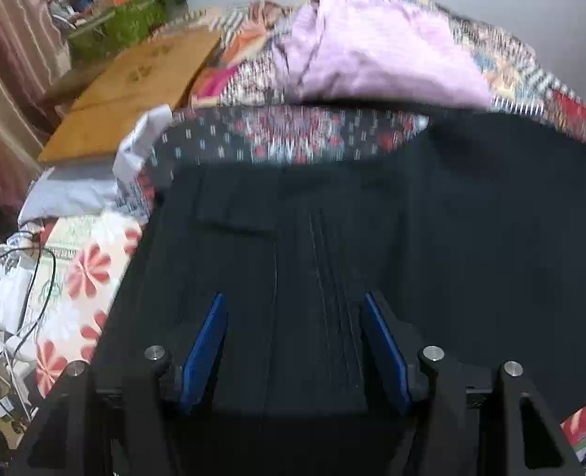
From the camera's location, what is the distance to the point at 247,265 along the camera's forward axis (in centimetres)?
14.9

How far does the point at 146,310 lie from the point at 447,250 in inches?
6.57

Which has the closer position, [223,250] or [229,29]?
[223,250]

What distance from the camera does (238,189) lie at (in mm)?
177

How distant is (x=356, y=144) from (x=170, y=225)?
173mm

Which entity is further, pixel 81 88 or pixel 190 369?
pixel 81 88

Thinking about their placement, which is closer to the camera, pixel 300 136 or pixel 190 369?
pixel 190 369

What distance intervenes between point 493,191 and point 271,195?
0.149 metres

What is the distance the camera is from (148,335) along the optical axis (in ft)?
0.404

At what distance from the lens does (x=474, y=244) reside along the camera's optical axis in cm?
14.5

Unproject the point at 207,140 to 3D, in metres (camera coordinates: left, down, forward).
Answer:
(0.075, -0.084, 0.232)

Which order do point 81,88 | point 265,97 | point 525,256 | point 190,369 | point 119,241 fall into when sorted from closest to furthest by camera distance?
1. point 190,369
2. point 525,256
3. point 119,241
4. point 265,97
5. point 81,88

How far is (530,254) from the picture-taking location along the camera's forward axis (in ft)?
0.427

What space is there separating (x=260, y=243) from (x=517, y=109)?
16.17 inches

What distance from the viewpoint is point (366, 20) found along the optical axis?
293 millimetres

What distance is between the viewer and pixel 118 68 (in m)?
0.575

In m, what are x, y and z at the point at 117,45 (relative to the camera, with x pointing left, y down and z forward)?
(0.880, -0.947, 0.989)

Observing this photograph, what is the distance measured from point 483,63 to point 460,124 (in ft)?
1.034

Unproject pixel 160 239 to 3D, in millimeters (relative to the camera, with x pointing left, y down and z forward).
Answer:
(76, 1, 154)

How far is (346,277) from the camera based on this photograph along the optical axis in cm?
14.8

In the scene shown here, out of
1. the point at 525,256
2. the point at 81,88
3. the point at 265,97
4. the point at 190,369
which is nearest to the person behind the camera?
the point at 190,369

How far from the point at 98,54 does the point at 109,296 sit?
1595mm

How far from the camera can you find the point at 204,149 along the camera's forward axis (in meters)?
0.228
